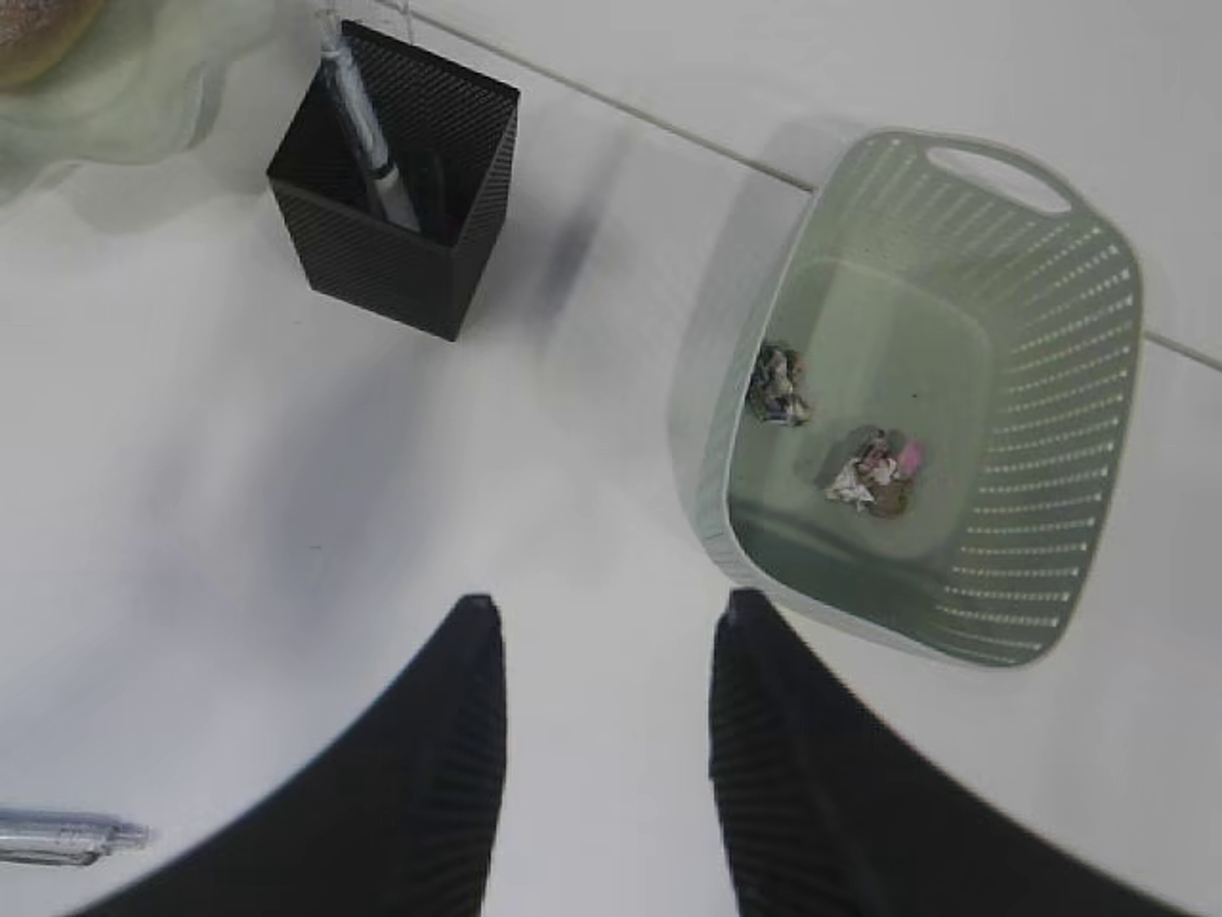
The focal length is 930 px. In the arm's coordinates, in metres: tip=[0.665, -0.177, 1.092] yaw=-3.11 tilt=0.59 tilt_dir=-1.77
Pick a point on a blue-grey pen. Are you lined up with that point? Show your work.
Blue-grey pen: at (35, 839)
Where the gripper would land: (491, 577)
Gap right in the picture ≈ -0.174 m
Gap up in the picture ≈ -0.097 m
Picture right, in the arm's axes = (cos(yaw), sin(yaw)) = (cos(-3.11), sin(-3.11)) = (-1.000, -0.032)
Picture up, in the arm's axes = (-sin(yaw), cos(yaw)) = (0.032, -1.000)
Move = gap right * picture right + gap up * picture up = -0.174 * (-1.000, -0.032) + (-0.097) * (0.032, -1.000) = (0.171, 0.103) m
Target = tip + move = (0.665, -0.177) + (0.171, 0.103) = (0.836, -0.074) m
Distance to move = sqrt(0.171^2 + 0.103^2) = 0.200 m
Lined up (within 0.02 m)? 0.200 >= 0.02, so no
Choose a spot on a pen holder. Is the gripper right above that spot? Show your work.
Pen holder: at (443, 113)
Where the gripper would land: (491, 577)
Gap right in the picture ≈ -0.024 m
Gap up in the picture ≈ 0.189 m
Picture right, in the arm's axes = (cos(yaw), sin(yaw)) = (cos(-3.11), sin(-3.11)) = (-1.000, -0.032)
Picture up, in the arm's axes = (-sin(yaw), cos(yaw)) = (0.032, -1.000)
Move = gap right * picture right + gap up * picture up = -0.024 * (-1.000, -0.032) + 0.189 * (0.032, -1.000) = (0.030, -0.188) m
Target = tip + move = (0.665, -0.177) + (0.030, -0.188) = (0.695, -0.365) m
Distance to move = sqrt(0.030^2 + (-0.188)^2) = 0.190 m
Lined up (within 0.02 m)? 0.190 >= 0.02, so no
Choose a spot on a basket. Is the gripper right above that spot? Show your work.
Basket: at (961, 316)
Where the gripper would land: (491, 577)
Gap right in the picture ≈ 0.238 m
Gap up in the picture ≈ 0.129 m
Picture right, in the arm's axes = (cos(yaw), sin(yaw)) = (cos(-3.11), sin(-3.11)) = (-1.000, -0.032)
Picture up, in the arm's axes = (-sin(yaw), cos(yaw)) = (0.032, -1.000)
Move = gap right * picture right + gap up * picture up = 0.238 * (-1.000, -0.032) + 0.129 * (0.032, -1.000) = (-0.234, -0.137) m
Target = tip + move = (0.665, -0.177) + (-0.234, -0.137) = (0.431, -0.314) m
Distance to move = sqrt((-0.234)^2 + (-0.137)^2) = 0.271 m
Lined up (within 0.02 m)? 0.271 >= 0.02, so no
